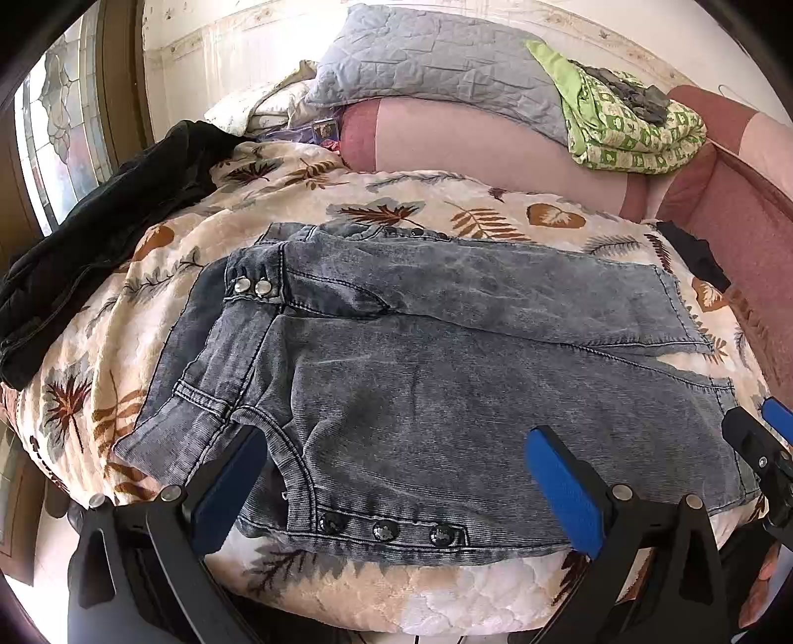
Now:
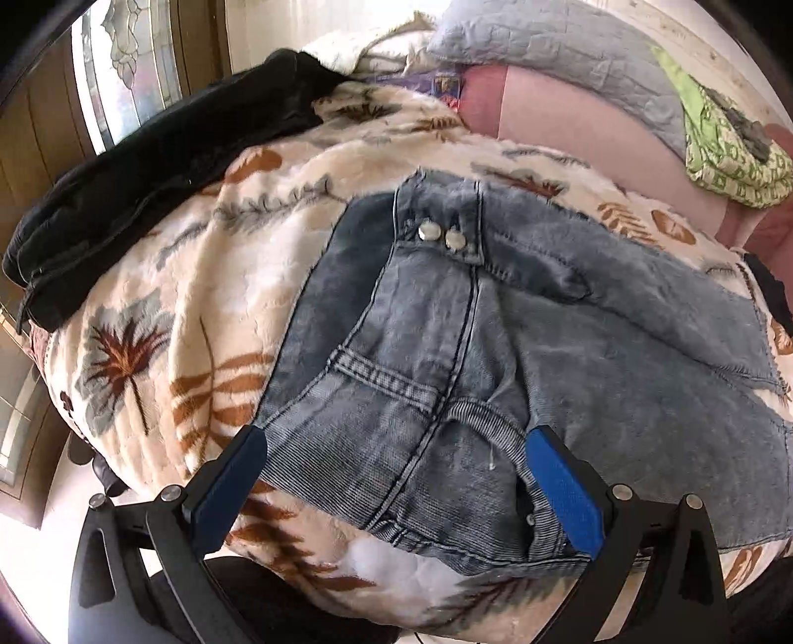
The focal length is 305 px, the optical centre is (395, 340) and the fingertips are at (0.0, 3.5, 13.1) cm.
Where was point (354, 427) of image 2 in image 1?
[177, 429]
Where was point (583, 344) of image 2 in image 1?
[374, 351]
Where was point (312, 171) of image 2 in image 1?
[187, 245]
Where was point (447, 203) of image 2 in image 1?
[259, 258]
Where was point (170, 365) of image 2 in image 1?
[91, 403]
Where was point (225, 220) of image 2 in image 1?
[129, 293]
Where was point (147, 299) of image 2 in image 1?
[81, 361]
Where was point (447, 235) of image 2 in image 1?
[256, 284]
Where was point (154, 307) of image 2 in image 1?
[85, 366]
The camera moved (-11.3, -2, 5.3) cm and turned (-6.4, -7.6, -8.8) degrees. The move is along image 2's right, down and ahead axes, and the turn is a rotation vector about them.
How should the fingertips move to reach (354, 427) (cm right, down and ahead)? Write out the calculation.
Same point in image 1: (177, 429)
Lens distortion: too large to triangulate
Depth by eye ≈ 13.4 cm
Right of the camera = (x - centre x) * depth / focal length = (354 - 395) * 13.4 / 305 = -1.8 cm
Down from the camera = (y - centre y) * depth / focal length = (427 - 340) * 13.4 / 305 = 3.8 cm
From the fingertips = (right, down, depth) - fingertips = (-1.8, 3.8, 13.4) - (0.0, 3.5, 13.1) = (-1.8, 0.3, 0.3) cm
Between the fingers? yes
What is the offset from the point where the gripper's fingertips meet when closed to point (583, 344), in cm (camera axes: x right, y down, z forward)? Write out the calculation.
Same point in image 1: (374, 351)
Lens distortion: too large to triangulate
Depth by eye ≈ 17.3 cm
Right of the camera ≈ 12.4 cm
Down from the camera ≈ 0.2 cm
From the fingertips = (right, down, depth) - fingertips = (12.4, 0.2, 17.3) - (0.0, 3.5, 13.1) = (12.4, -3.3, 4.2) cm
Between the fingers? no
